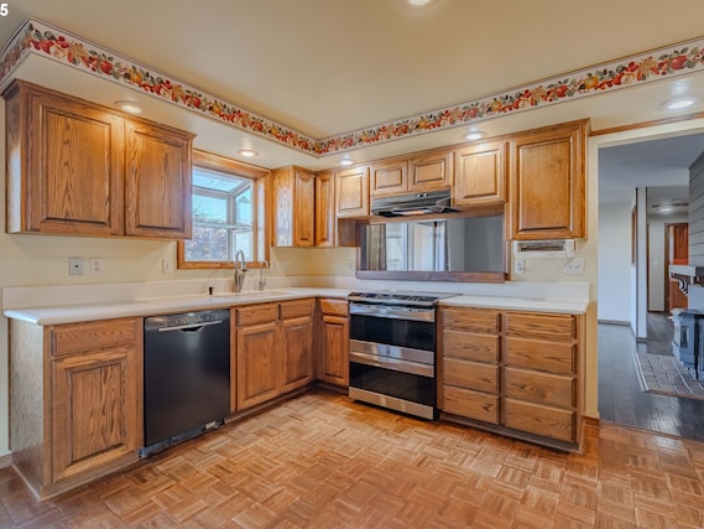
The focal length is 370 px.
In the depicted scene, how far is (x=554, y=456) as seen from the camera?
2316 millimetres

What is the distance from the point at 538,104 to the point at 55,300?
3.28m

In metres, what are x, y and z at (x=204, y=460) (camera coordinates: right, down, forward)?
(-0.89, 1.19, 2.25)

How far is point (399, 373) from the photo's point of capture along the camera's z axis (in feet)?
9.67

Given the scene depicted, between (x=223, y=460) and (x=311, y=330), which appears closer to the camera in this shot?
(x=223, y=460)

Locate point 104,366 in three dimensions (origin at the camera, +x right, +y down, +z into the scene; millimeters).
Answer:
(-1356, 556, 2025)

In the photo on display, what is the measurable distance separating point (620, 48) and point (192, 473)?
330 centimetres

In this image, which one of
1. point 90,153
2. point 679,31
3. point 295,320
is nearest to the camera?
point 679,31

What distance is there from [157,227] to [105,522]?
1.70 metres

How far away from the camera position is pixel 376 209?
136 inches

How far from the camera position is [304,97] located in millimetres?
2571

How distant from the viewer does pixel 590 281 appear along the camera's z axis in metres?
2.78

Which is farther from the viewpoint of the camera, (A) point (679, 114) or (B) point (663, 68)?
(A) point (679, 114)

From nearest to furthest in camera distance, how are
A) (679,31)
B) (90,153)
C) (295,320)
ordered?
(679,31) < (90,153) < (295,320)

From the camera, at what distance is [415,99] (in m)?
2.63

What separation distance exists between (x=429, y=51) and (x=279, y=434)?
2569 millimetres

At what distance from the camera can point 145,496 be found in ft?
6.23

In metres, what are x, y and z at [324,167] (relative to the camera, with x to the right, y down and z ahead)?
(-0.28, -0.98, 3.81)

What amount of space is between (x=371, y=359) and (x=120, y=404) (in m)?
1.78

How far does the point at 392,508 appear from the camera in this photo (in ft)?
5.99

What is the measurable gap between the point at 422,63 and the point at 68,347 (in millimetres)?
2447

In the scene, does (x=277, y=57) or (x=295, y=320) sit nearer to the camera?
(x=277, y=57)

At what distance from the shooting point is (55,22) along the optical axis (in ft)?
5.71
